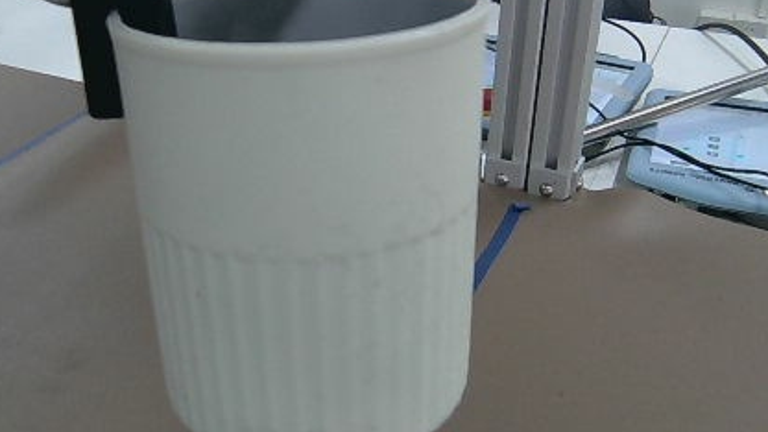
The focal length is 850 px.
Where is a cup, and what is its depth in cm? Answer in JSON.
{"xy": [305, 117], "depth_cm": 17.6}
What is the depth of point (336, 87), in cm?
17.4
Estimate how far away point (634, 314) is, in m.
0.505
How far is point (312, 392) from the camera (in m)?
0.205
